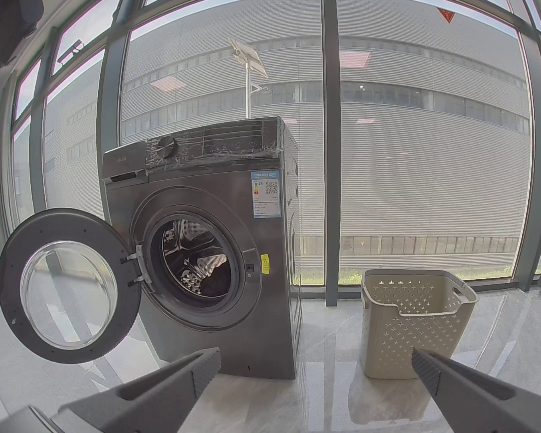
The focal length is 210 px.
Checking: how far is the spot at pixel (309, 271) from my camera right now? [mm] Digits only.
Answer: 1173
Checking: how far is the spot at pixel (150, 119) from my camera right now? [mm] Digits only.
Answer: 1250
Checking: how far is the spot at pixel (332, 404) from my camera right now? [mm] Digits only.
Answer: 478
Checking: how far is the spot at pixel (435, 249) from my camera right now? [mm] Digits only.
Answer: 978
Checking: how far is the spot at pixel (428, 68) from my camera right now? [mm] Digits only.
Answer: 787
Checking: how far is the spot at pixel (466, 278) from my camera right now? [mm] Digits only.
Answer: 962
